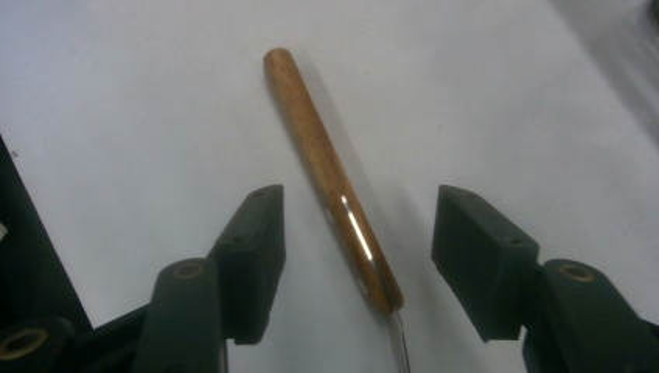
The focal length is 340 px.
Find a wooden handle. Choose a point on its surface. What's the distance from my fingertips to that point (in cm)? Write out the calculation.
Where the fingertips would meet: at (355, 206), depth ≈ 11.2 cm
Wooden handle: at (285, 78), depth ≈ 11.7 cm
Ahead = object depth - fingertip depth = 11.7 - 11.2 = 0.5 cm
Right of the fingertips ≈ -2.4 cm
Down from the fingertips ≈ -4.4 cm
Straight-line distance = √(ahead² + right² + down²) = √(0.5² + (-2.4)² + (-4.4)²) = 5.0 cm
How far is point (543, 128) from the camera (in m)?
0.12
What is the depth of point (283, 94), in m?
0.12
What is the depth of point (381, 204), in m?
0.13
